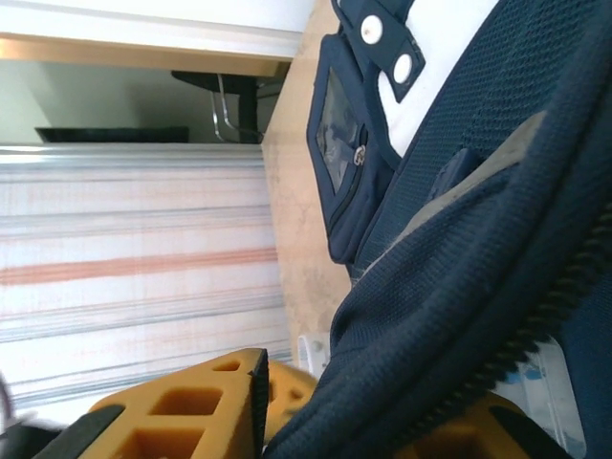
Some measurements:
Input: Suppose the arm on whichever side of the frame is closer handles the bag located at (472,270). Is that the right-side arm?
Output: yes
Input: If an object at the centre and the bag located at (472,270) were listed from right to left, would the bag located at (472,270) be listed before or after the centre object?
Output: before
